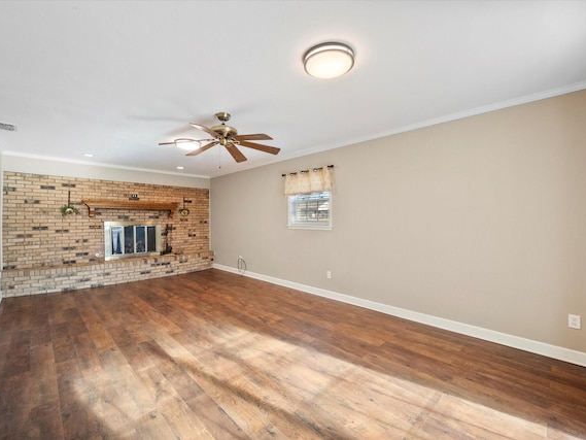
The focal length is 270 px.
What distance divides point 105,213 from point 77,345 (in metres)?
3.42

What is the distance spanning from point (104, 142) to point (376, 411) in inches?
183

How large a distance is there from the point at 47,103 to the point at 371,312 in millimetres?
4423

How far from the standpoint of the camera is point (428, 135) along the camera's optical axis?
3292 millimetres

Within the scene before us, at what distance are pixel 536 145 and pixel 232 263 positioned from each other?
5551 millimetres

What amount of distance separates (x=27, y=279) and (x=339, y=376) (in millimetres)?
5342

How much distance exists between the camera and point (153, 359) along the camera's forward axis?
2433mm

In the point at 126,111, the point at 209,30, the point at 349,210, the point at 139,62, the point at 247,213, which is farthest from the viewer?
the point at 247,213

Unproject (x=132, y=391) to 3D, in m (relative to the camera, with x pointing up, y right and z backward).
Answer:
(-1.29, -1.22, -1.98)

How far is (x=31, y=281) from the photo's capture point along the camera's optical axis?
14.4 feet

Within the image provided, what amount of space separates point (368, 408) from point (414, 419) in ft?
0.95

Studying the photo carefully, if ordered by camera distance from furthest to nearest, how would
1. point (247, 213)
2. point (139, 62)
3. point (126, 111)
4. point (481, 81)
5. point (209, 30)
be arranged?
point (247, 213), point (126, 111), point (481, 81), point (139, 62), point (209, 30)

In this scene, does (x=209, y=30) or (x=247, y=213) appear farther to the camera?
(x=247, y=213)

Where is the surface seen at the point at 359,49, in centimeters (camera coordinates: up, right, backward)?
(119, 46, -186)

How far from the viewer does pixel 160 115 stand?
115 inches

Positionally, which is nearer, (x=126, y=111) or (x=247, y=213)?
(x=126, y=111)

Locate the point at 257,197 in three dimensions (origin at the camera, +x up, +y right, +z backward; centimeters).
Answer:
(48, -75, -558)

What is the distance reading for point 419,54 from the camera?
1935 mm

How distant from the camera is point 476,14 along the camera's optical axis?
5.19 ft

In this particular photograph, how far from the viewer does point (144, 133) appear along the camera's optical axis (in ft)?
11.5

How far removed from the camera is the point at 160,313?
358 centimetres

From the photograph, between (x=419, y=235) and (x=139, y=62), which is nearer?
(x=139, y=62)

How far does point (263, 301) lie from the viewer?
13.6 feet
